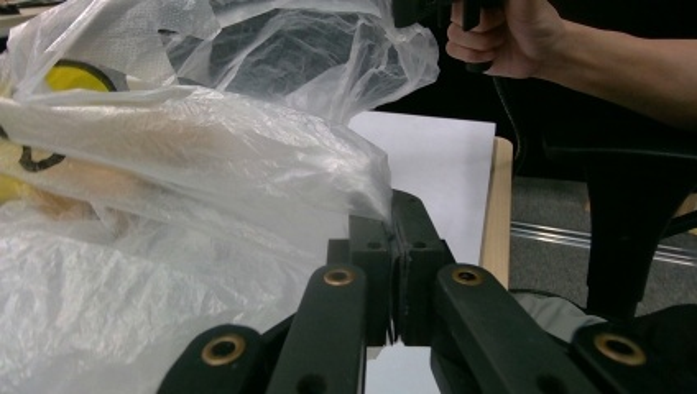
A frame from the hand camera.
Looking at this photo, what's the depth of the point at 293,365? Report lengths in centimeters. It's roughly 5.0 cm from the lens.
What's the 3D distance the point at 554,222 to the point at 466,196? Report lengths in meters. I'd say 1.003 m.
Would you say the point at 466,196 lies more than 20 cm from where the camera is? Yep
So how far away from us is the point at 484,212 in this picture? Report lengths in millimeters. 363 mm.
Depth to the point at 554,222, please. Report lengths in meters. Roughly 1.203 m from the viewpoint.
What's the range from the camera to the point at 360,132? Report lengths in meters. 0.548 m from the camera.
